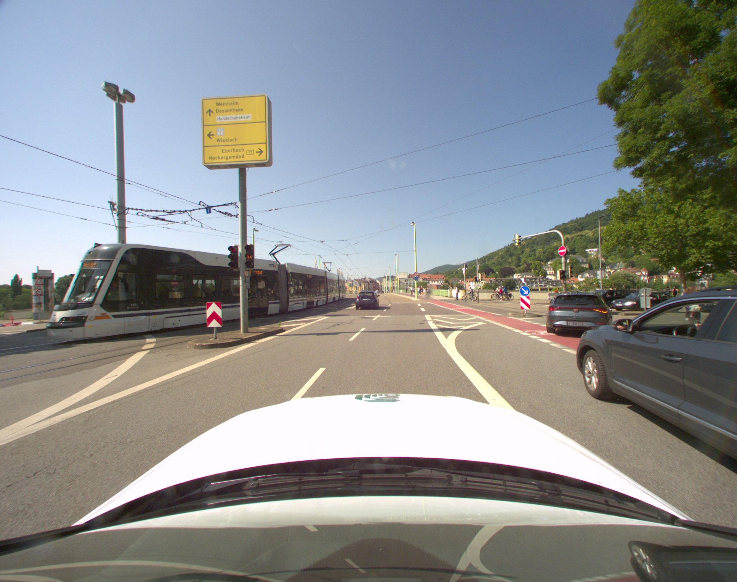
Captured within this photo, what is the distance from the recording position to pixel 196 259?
12871 millimetres

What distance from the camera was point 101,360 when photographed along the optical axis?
21.8 ft

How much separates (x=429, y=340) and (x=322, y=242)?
14.2m

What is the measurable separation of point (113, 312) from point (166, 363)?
6346 mm

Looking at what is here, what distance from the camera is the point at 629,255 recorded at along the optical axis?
119 ft

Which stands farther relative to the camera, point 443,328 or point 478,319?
point 478,319

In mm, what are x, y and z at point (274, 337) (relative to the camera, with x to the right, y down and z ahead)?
(-3344, 1589, 9272)

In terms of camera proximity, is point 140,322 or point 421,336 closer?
point 421,336

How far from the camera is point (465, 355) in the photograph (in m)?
6.28

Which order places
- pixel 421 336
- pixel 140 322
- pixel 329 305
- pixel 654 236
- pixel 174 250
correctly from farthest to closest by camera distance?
1. pixel 654 236
2. pixel 329 305
3. pixel 174 250
4. pixel 140 322
5. pixel 421 336

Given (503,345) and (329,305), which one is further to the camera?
(329,305)

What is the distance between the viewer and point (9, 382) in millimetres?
5131

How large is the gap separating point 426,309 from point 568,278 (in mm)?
9301

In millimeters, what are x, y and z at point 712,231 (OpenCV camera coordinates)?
(32703, -5488, 26598)

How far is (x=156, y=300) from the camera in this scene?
36.8 feet

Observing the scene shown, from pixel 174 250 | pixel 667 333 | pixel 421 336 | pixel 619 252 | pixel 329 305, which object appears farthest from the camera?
pixel 619 252

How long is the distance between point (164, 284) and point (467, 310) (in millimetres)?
17454

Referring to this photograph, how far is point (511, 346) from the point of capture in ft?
23.8

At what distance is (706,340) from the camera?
2.29m

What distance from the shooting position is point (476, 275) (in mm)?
29581

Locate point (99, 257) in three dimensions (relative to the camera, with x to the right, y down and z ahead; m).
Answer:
(-10.36, -1.19, 10.41)

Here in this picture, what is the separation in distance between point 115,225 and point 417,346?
17615mm

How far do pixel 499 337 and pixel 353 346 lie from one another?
4.63 meters
